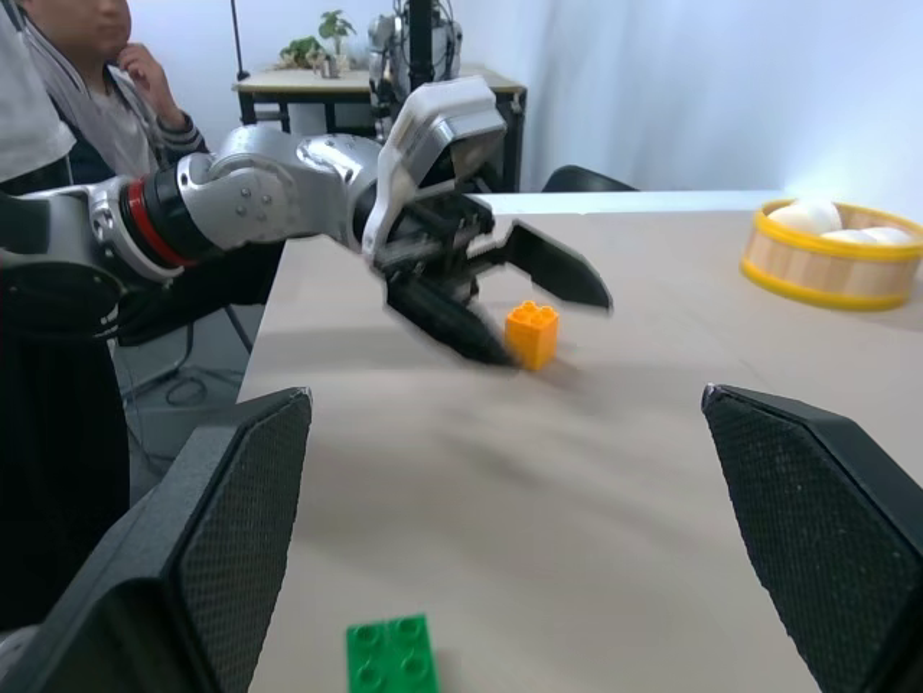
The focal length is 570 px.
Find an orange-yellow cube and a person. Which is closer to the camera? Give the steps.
Orange-yellow cube: at (530, 332), depth ≈ 40.3 cm
Person: at (88, 58), depth ≈ 99.4 cm
Depths: 40.3 < 99.4
Closer: orange-yellow cube
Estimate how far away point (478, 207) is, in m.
0.307
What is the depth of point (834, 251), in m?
0.523
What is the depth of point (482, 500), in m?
0.306
